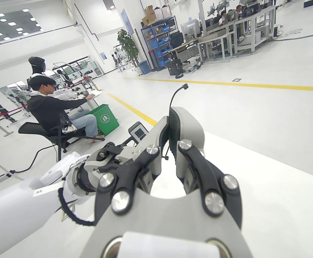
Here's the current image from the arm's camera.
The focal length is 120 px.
**What's the camera's distance to the point at column 297, row 91 in m? Answer in a sentence.**
The point at column 297, row 91 appears at a camera distance of 1.28 m.

**Taking 10 m as the threshold, is the point at column 132, row 30 beyond it from the camera?**
no

**Let me know the depth of the point at column 100, row 72. Measure in m. Answer in a sentence.**
The distance between the lens and the point at column 100, row 72 is 6.44 m.

**Say how far the point at column 132, row 30 is from the point at column 250, row 60. Measure in m. Answer in a sentence.**
The vector from the point at column 132, row 30 to the point at column 250, row 60 has a length of 4.22 m.

**What's the straight distance from the point at column 62, row 60 over to the point at column 100, row 72 in m? Answer in a sentence.**
The real-world distance between the point at column 62, row 60 and the point at column 100, row 72 is approximately 1.54 m.

**does the point at column 70, row 128 sit closer to the lens than the point at column 250, row 60 does**
yes

**Does the point at column 62, row 60 appear deeper in the image than the point at column 31, row 147?**
yes

